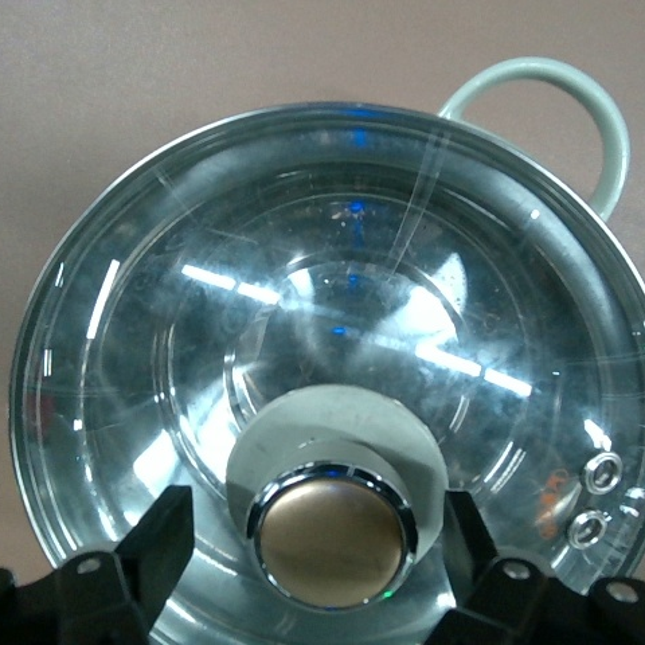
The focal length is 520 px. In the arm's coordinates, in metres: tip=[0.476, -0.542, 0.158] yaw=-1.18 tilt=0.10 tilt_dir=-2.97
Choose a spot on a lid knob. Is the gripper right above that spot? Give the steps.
Lid knob: pixel (331, 534)
Spot straight below the gripper: (318, 525)
Error right in the image ~ 0.006 m
Error up in the image ~ 0.016 m
Image right, in the arm's axes = (cos(yaw), sin(yaw)) = (cos(-1.18), sin(-1.18)) = (0.381, -0.925)
Image up, in the arm's axes = (-sin(yaw), cos(yaw)) = (0.925, 0.381)
Move = error right * image right + error up * image up = 0.006 * (0.381, -0.925) + 0.016 * (0.925, 0.381) = (0.017, 0.001) m
Goal = tip + move = (0.476, -0.542) + (0.017, 0.001) = (0.493, -0.541) m
Distance to move = sqrt(0.017**2 + 0.001**2) = 0.017 m
Lined up (within 0.02 m)? 0.017 < 0.02, so yes
